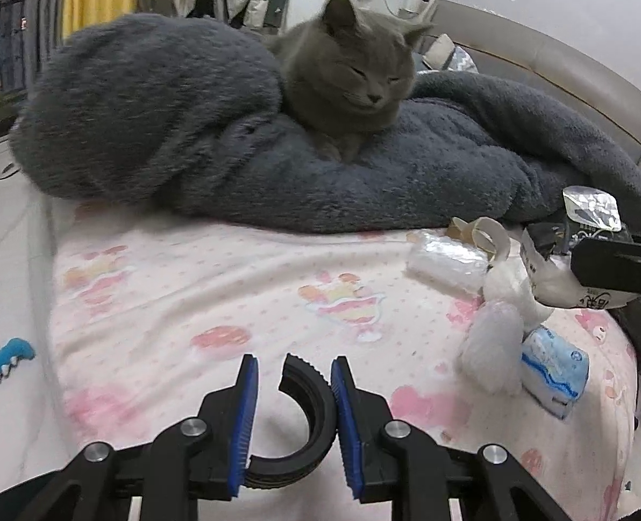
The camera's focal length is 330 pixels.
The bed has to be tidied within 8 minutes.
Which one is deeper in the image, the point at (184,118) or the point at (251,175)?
The point at (251,175).
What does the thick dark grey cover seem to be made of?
Soft, fluffy fleece-like fabric
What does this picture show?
A two-jawed gripper holds a black curved object above a printed bed sheet, with a cat resting on a blanket behind it and some packaging off to the side.
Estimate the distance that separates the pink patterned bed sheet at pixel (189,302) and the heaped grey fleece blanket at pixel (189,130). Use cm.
11.1 cm.
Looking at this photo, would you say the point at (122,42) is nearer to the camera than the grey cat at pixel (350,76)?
Yes.
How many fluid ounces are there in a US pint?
There are 16 US fluid ounces in a US pint.
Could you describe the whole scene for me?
A grey cat with nearly closed eyes rests on a bunched-up dark grey blanket at the back of a bed covered in a pale pink printed sheet. Crumpled plastic, a small blue and white packet and other wrappers lie on the right. In front, a black gripper with blue pads holds a curved black piece.
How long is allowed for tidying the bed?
8 minutes
